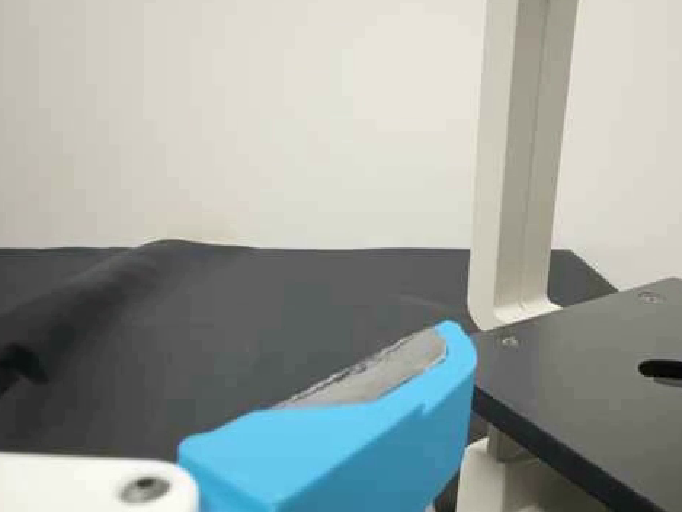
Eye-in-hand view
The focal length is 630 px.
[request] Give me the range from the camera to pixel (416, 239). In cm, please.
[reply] 90.3
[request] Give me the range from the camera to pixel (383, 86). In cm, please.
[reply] 82.9
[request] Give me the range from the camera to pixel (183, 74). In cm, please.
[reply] 86.9
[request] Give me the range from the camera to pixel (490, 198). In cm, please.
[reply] 31.5
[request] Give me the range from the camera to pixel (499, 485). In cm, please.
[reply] 30.4
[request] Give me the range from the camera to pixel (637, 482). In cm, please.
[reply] 19.8
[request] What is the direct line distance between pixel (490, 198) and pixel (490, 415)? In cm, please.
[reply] 11.3
